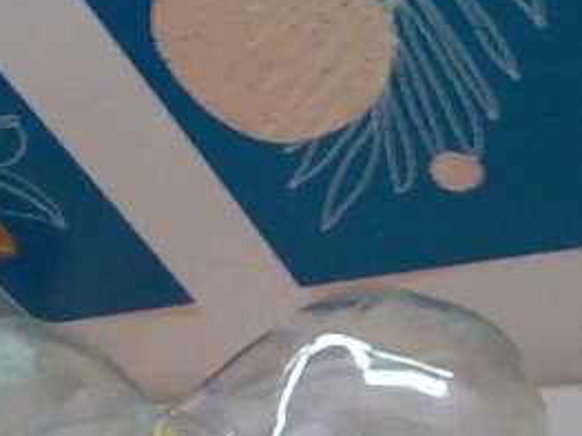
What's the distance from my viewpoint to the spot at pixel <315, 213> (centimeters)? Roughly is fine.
About 69 centimeters.
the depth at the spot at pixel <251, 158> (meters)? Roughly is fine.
Maybe 0.67 meters.
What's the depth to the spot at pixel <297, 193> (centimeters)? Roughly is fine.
Its depth is about 68 centimeters.
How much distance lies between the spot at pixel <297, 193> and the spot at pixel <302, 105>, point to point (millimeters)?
87 millimeters or so.
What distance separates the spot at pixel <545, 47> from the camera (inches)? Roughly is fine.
21 inches.
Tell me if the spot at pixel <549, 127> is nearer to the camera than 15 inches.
no
